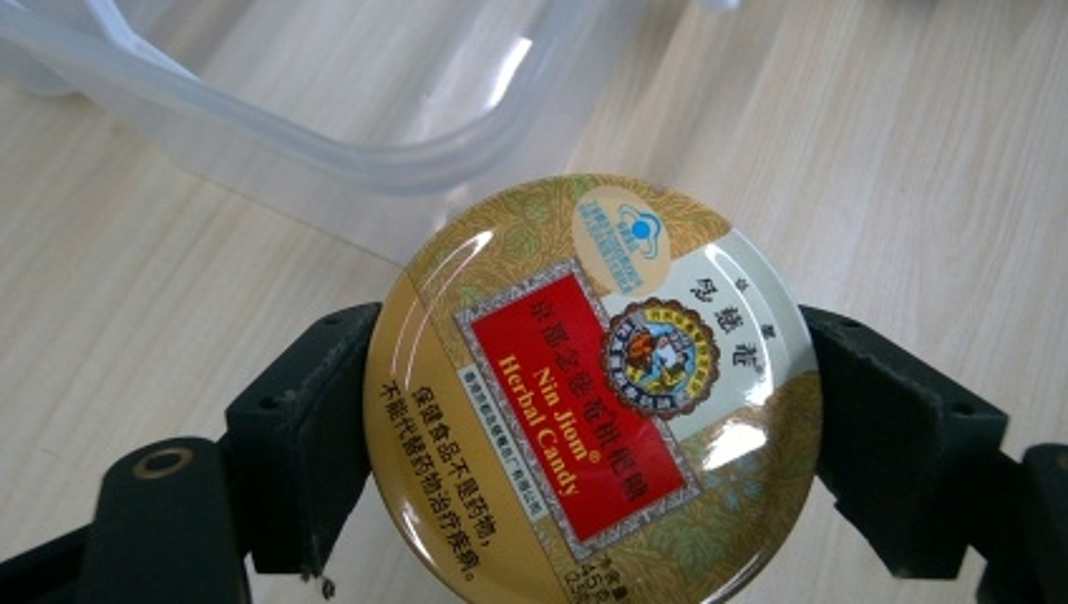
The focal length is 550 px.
Does the red label measure narrower than 3 centimeters? Return a boolean.
true
In the wrist camera's frame, what's the left/right, up/down and forward/back translation from the red label @ (610, 469) to the round gold herbal candy tin @ (590, 391)? Measure in cm.
0.3 to the left, 1.0 up and 0.2 forward
